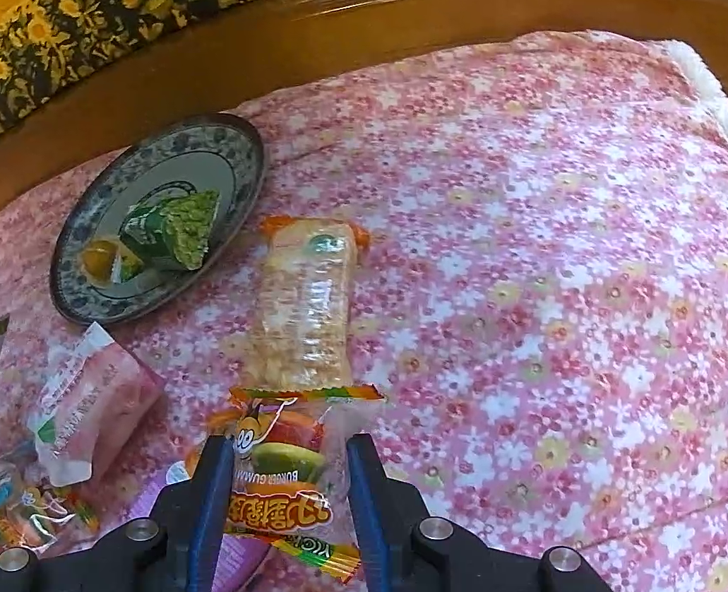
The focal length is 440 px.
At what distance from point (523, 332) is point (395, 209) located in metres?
0.092

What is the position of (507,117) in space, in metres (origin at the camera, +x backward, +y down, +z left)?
(-0.244, -0.110, -0.092)

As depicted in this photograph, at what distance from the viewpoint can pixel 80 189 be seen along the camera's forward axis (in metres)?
0.301

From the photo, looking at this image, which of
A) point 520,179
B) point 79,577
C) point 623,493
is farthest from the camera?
point 520,179

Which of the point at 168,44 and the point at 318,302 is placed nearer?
the point at 318,302

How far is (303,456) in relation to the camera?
0.107m

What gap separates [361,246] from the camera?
8.14 inches

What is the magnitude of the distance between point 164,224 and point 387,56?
189 mm

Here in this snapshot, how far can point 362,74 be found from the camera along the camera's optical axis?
0.264 meters

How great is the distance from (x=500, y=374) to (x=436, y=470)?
44 mm

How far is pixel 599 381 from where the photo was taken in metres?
0.148

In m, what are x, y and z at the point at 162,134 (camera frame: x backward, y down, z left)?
(-0.297, -0.130, 0.152)

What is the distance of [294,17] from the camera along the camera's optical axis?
0.246 m

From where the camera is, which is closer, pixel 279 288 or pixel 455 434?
pixel 455 434

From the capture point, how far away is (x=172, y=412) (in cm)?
17.9

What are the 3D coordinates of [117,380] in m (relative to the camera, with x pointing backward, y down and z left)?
(-0.156, 0.034, 0.101)

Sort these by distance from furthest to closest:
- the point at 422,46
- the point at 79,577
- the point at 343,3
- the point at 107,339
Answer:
the point at 422,46, the point at 343,3, the point at 107,339, the point at 79,577

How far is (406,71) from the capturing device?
26.7cm

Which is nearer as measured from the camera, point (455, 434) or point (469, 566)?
point (469, 566)

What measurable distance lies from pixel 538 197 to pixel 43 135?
37.7 cm

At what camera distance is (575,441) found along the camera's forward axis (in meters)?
0.137

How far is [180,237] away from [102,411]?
96 mm

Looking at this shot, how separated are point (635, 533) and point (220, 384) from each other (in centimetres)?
18.3
